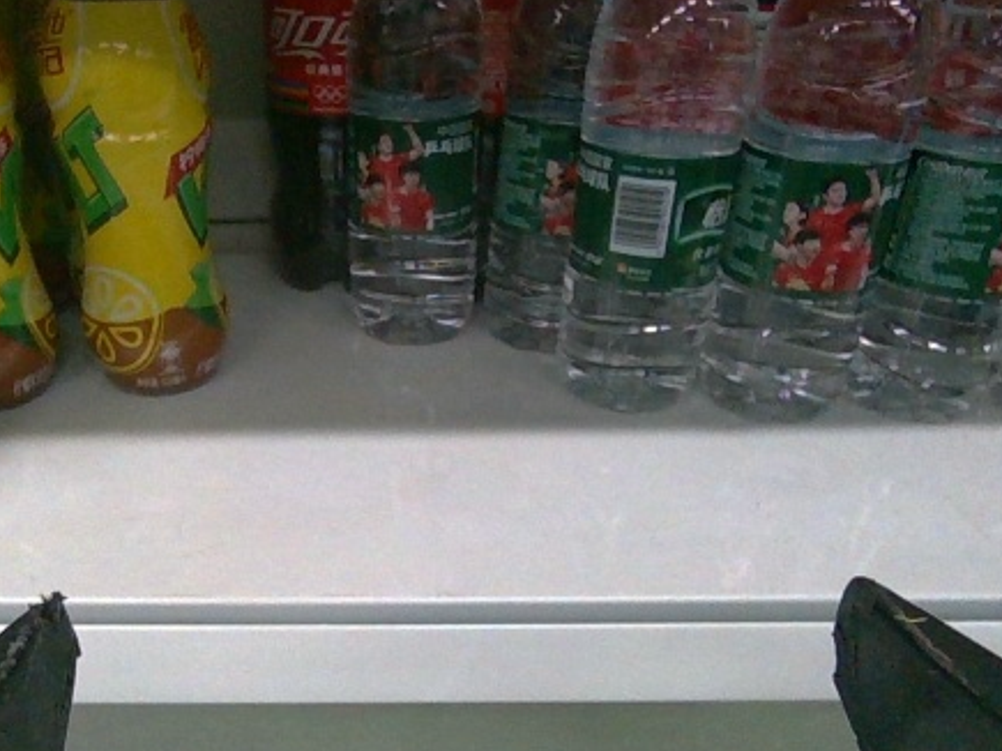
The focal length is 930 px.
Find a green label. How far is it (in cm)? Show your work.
Location: (650, 213)
Edges: (577, 209), (723, 225)
Span in pixels = sqrt((723 - 577)^2 + (225 - 209)^2) = 147 px
Physical span ≈ 5.9 cm
Depth = focal length * physical span / span in pixels = 930 * 5.9 / 147 = 37.3 cm
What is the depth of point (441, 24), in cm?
40.4
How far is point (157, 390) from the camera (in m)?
0.43
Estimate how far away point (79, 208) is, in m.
0.39
